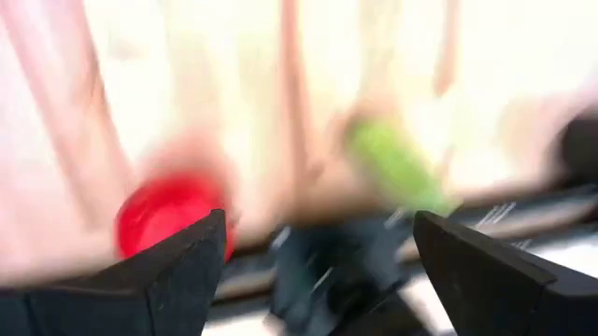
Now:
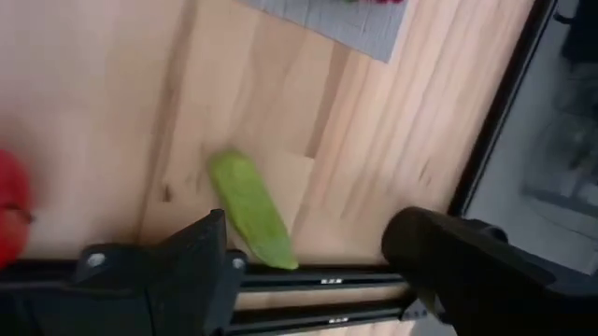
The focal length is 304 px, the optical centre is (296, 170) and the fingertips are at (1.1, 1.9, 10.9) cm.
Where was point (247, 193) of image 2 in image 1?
[388, 152]
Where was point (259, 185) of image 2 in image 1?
[401, 141]
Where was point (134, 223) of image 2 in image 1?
[296, 205]
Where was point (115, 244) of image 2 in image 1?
[288, 226]
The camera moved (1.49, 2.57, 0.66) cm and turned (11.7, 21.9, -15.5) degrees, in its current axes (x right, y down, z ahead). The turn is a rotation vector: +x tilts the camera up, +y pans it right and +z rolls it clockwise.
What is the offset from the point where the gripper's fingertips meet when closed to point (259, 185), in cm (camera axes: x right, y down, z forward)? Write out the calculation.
In image 1: (401, 141)
Lens distortion: small
Without the rotation = (401, 141) rotated by (-11.7, -21.9, 15.5) degrees = (278, 216)
Disparity in y = 216 - 185 = 31 px
Pixels from centre = 216 - 170 = 46 px
Depth = (focal length × move down - pixels from centre × move ahead) / disparity = (304 × 2.57 - 46 × 0.66) / 31 = (781.28 - 30.36) / 31 = 750.92 / 31 = 24.2 cm
Right of the camera = (x - centre x) × depth / focal length = (259 - 296) × 24.2 / 304 = -2.9 cm
Down from the camera = (y - centre y) × depth / focal length = (185 - 170) × 24.2 / 304 = 1.2 cm
Offset = (right, down, depth) - fingertips = (-2.9, 1.2, 24.2) - (1.1, 1.9, 10.9) = (-4.0, -0.7, 13.3) cm
Would the fingertips close on that exact spot? no
